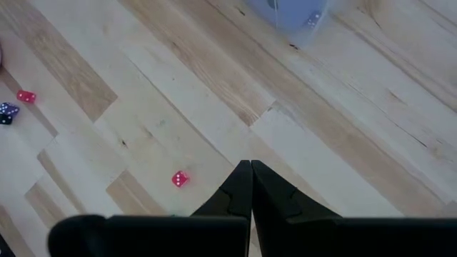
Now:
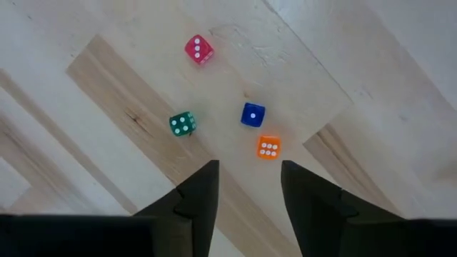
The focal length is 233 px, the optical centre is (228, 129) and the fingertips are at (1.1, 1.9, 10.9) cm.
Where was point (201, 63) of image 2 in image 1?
[179, 187]
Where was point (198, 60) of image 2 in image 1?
[178, 186]
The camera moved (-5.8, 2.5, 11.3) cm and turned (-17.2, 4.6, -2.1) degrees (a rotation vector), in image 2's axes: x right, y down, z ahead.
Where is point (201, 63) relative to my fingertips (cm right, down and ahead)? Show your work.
In image 1: (179, 187)
Lens distortion: small
With the camera's turn undone = (179, 187) rotated by (17.2, -4.6, 2.1) degrees = (160, 114)
Shift in y = 114 - 63 = 51 px
Pixels from centre = 114 - 129 = -15 px
Depth = (focal length · move down - pixels from centre · move ahead) / shift = (233 · 2.5 - (-15) · 11.3) / 51 = (582.5 - (-169.5)) / 51 = 752 / 51 = 14.7 cm
Right of the camera = (x - centre x) · depth / focal length = (201 - 228) · 14.7 / 233 = -1.7 cm
Down from the camera = (y - centre y) · depth / focal length = (63 - 129) · 14.7 / 233 = -4.2 cm
From the fingertips = (right, down, depth) - fingertips = (-1.7, -4.2, 14.7) - (1.1, 1.9, 10.9) = (-2.8, -6.1, 3.8) cm
Would closing now pinch that exact spot? no
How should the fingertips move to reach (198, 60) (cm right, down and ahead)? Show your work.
In image 1: (178, 186)
Lens distortion: small
With the camera's turn undone = (178, 186) rotated by (17.2, -4.6, 2.1) degrees = (159, 113)
Shift in y = 113 - 60 = 53 px
Pixels from centre = 113 - 129 = -16 px
Depth = (focal length · move down - pixels from centre · move ahead) / shift = (233 · 2.5 - (-16) · 11.3) / 53 = (582.5 - (-180.8)) / 53 = 763.3 / 53 = 14.4 cm
Right of the camera = (x - centre x) · depth / focal length = (198 - 228) · 14.4 / 233 = -1.9 cm
Down from the camera = (y - centre y) · depth / focal length = (60 - 129) · 14.4 / 233 = -4.3 cm
From the fingertips = (right, down, depth) - fingertips = (-1.9, -4.3, 14.4) - (1.1, 1.9, 10.9) = (-3.0, -6.2, 3.5) cm
Would closing now pinch that exact spot? no
